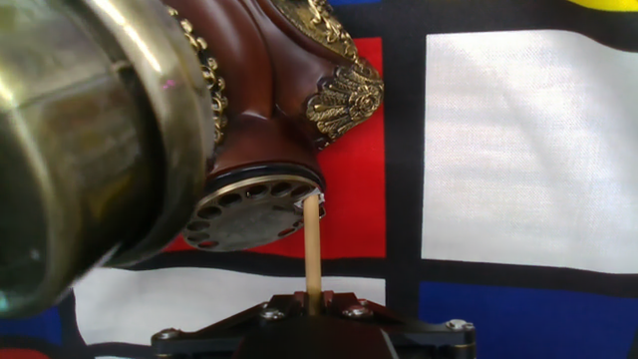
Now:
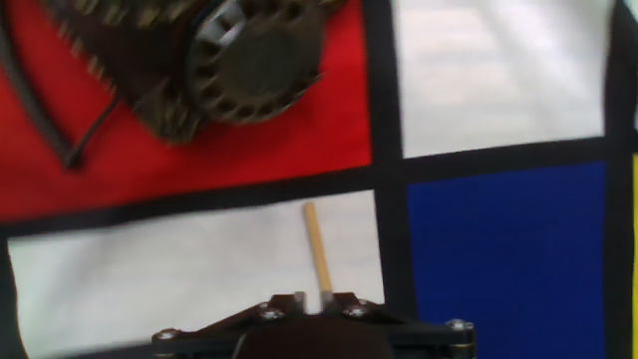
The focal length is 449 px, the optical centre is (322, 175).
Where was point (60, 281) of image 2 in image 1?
[109, 299]
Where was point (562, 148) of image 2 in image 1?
[594, 277]
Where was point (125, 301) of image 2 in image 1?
[160, 322]
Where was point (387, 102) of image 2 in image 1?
[407, 207]
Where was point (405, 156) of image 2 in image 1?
[421, 257]
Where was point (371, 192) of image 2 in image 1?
[383, 281]
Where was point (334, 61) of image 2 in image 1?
[355, 163]
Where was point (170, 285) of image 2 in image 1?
[197, 319]
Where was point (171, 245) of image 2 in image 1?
[197, 290]
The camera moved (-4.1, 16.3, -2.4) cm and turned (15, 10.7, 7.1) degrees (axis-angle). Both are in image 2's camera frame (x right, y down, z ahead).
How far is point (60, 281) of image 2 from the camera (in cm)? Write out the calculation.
Match in image 1: (109, 299)
Lens distortion: small
With the camera's turn undone = (109, 299) rotated by (-15, -10.7, -7.1) degrees = (-14, 505)
Disparity in y = 505 - 281 = 224 px
Pixels from centre = 505 - 175 = 330 px
Depth = (focal length * move down - pixels from centre * move ahead) / disparity = (449 * 16.3 - 330 * (-2.4)) / 224 = (7318.7 - (-792)) / 224 = 8110.7 / 224 = 36.2 cm
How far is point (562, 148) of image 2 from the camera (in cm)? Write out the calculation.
Match in image 1: (594, 277)
Lens distortion: small
With the camera's turn undone = (594, 277) rotated by (-15, -10.7, -7.1) degrees = (524, 364)
Disparity in y = 364 - 148 = 216 px
Pixels from centre = 364 - 175 = 189 px
Depth = (focal length * move down - pixels from centre * move ahead) / disparity = (449 * 16.3 - 189 * (-2.4)) / 216 = (7318.7 - (-453.6)) / 216 = 7772.3 / 216 = 36.0 cm
